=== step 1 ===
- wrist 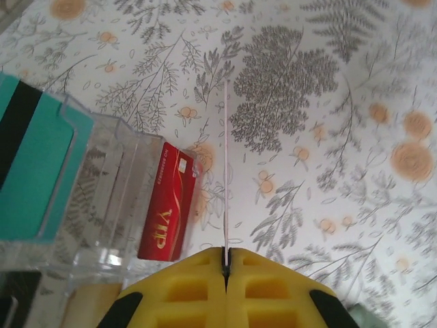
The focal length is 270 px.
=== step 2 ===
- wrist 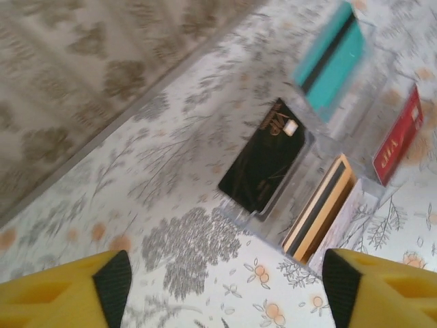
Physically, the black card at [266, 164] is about 0.083 m in length.
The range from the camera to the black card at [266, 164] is 0.202 m.
